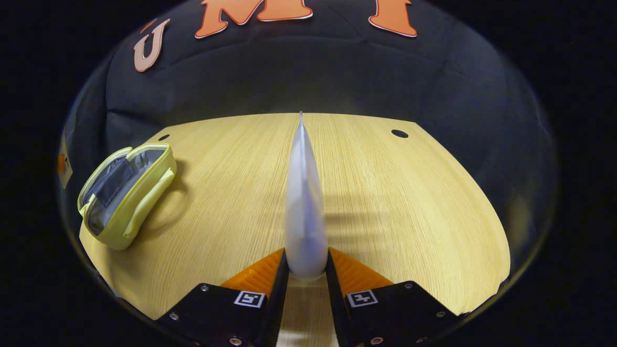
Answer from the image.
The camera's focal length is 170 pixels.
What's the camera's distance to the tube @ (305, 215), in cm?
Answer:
around 10.6 centimetres
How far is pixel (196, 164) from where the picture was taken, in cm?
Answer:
around 32.0 centimetres
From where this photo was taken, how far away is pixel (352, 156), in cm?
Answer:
around 34.3 centimetres
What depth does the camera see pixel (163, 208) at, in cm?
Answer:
around 21.4 centimetres
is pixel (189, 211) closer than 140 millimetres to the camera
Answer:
no
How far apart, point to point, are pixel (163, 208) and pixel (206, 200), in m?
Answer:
around 0.099 metres
